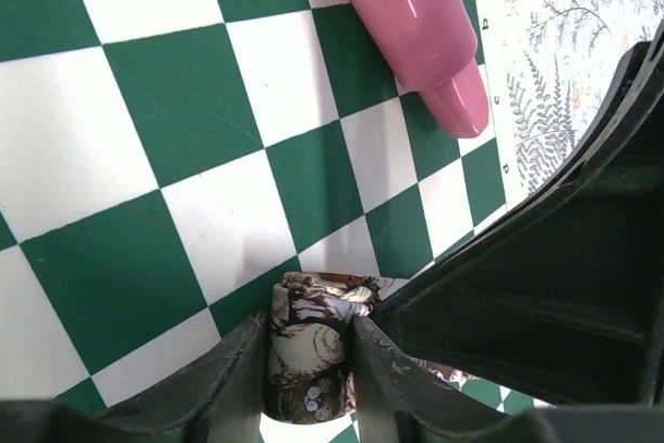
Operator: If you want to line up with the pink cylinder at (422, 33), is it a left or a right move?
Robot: right
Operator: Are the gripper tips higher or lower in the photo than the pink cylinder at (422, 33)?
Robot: lower
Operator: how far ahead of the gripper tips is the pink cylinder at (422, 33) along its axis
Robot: approximately 8.1 centimeters
